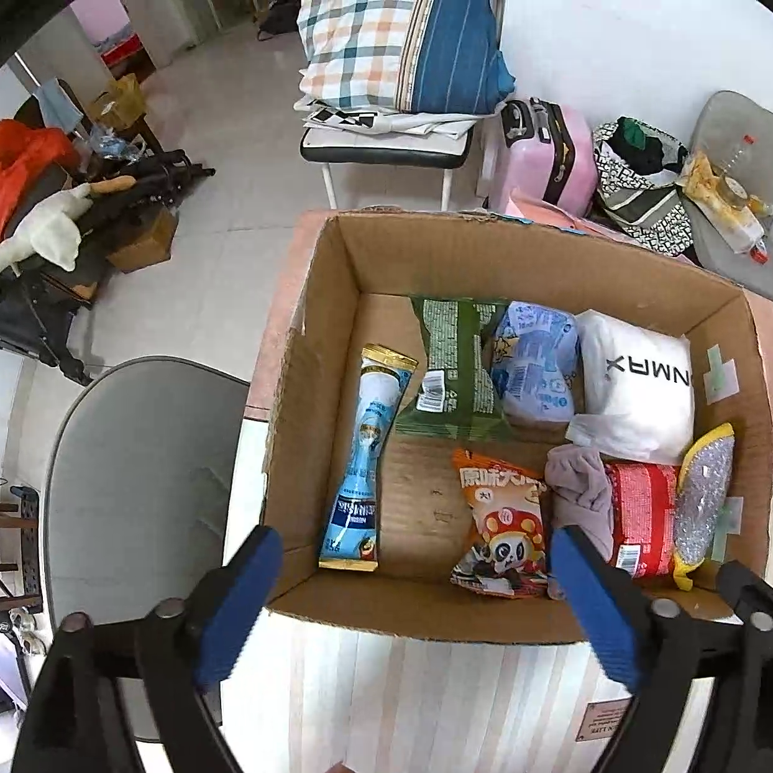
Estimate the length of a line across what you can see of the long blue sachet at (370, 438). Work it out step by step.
Real size ≈ 17.1 cm
Edge pixels: (345, 569), (388, 348)
Apparent size = √((388 - 345)² + (569 - 348)²) = 225 px
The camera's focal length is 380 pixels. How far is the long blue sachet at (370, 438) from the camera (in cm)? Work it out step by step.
Depth = focal length · real size / apparent size = 380 · 17.1 / 225 = 28.9 cm
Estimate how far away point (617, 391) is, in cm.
24.0
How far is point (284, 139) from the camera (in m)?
1.331
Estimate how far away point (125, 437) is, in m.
0.236
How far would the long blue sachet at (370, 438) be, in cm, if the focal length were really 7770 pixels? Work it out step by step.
Depth = focal length · real size / apparent size = 7770 · 17.1 / 225 = 590.5 cm
